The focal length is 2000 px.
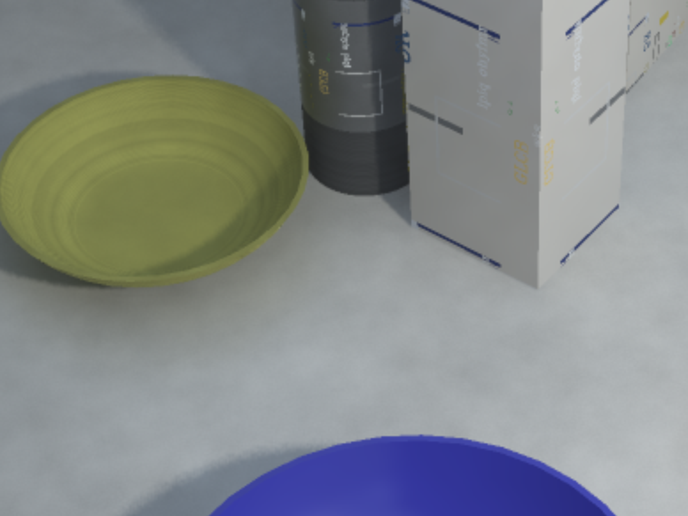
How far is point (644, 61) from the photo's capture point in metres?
1.01

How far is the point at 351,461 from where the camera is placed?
789 millimetres

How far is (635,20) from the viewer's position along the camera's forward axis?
98.4 centimetres

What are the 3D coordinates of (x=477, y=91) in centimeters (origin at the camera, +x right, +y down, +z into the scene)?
(5.7, -7.2, 85.8)

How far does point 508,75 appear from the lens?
2.754 ft

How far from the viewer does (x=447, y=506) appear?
79.1cm

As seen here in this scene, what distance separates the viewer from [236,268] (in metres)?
0.93

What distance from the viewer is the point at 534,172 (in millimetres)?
865

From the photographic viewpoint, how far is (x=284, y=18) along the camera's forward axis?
1.07m

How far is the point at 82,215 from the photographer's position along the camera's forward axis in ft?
3.15
